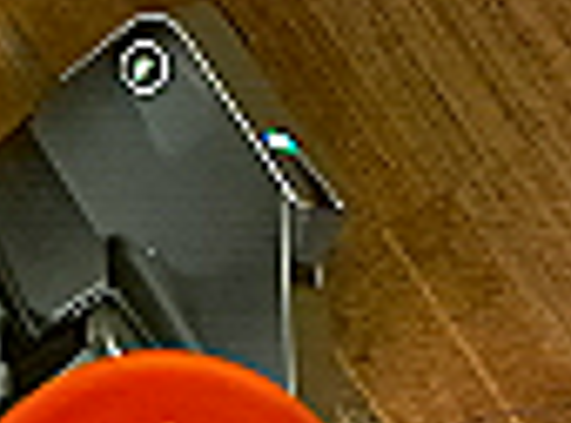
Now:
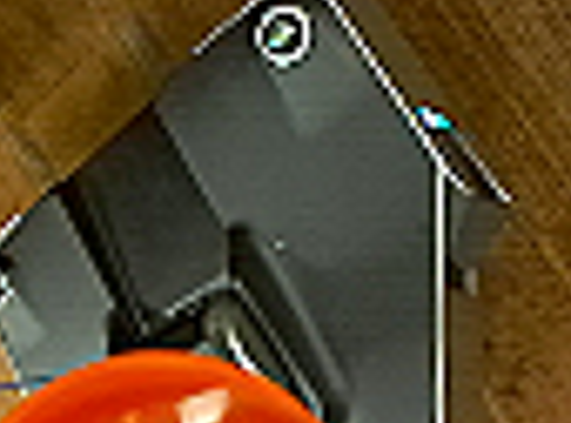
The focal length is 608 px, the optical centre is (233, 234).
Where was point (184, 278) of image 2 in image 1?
[66, 284]
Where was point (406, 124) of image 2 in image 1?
[253, 150]
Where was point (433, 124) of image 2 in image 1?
[278, 146]
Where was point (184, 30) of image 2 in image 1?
[58, 36]
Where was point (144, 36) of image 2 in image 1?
[18, 40]
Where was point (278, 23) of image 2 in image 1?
[138, 57]
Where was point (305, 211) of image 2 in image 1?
[171, 224]
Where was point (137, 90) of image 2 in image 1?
[17, 92]
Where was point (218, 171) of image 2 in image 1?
[92, 188]
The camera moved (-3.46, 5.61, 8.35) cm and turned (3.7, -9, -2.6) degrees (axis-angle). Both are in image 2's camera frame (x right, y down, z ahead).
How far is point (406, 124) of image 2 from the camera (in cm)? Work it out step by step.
In image 1: (253, 150)
Lens distortion: small
Corrected for the turn = (253, 150) rotated by (-3.7, 9, 2.6) degrees = (352, 192)
Parallax in y = 192 - 124 = 68 px
Pixels from centre = 192 - 234 = -42 px
Depth = (focal length * move down - pixels from centre * move ahead) / parallax = (608 * 5.61 - (-42) * 8.35) / 68 = (3410.88 - (-350.7)) / 68 = 3761.58 / 68 = 55.3 cm
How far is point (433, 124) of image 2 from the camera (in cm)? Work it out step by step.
In image 1: (278, 146)
Lens distortion: small
Corrected for the turn = (278, 146) rotated by (-3.7, 9, 2.6) degrees = (378, 189)
Parallax in y = 189 - 124 = 65 px
Pixels from centre = 189 - 234 = -45 px
Depth = (focal length * move down - pixels from centre * move ahead) / parallax = (608 * 5.61 - (-45) * 8.35) / 65 = (3410.88 - (-375.75)) / 65 = 3786.63 / 65 = 58.3 cm
